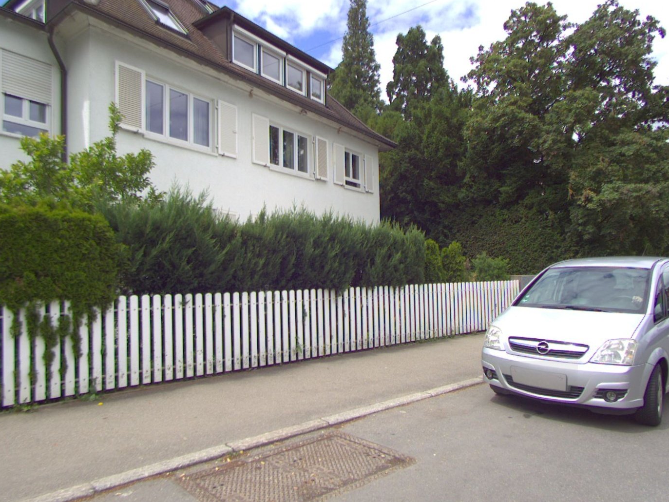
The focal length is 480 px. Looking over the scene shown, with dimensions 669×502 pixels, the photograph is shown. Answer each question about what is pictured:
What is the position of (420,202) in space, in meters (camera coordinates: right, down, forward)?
(4.02, -2.19, 23.11)

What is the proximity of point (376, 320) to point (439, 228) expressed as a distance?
14.6m

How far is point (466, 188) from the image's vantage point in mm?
20220

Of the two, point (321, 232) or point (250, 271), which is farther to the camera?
point (321, 232)

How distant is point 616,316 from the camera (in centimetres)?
504

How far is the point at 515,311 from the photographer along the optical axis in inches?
225

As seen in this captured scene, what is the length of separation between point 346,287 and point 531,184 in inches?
615

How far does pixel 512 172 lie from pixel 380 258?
12.6 metres

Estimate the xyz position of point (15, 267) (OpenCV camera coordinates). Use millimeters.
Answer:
(-3186, 158, 4629)

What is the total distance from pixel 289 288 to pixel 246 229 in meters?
1.15

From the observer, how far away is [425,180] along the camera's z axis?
21586mm

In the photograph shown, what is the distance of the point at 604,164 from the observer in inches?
640

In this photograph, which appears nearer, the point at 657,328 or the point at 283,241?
the point at 657,328

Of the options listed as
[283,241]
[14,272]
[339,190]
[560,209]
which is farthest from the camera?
[560,209]

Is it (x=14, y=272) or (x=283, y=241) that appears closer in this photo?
(x=14, y=272)

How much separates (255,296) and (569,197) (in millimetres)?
15053

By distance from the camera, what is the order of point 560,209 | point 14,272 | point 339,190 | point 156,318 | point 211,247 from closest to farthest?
1. point 14,272
2. point 156,318
3. point 211,247
4. point 339,190
5. point 560,209

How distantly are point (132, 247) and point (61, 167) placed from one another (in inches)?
84.5

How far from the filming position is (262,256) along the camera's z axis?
681 cm

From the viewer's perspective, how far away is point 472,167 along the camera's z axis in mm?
19642

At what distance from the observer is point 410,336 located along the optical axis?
8933mm

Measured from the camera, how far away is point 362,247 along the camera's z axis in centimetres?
813

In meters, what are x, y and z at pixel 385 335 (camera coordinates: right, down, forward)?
(0.87, 1.42, 8.48)
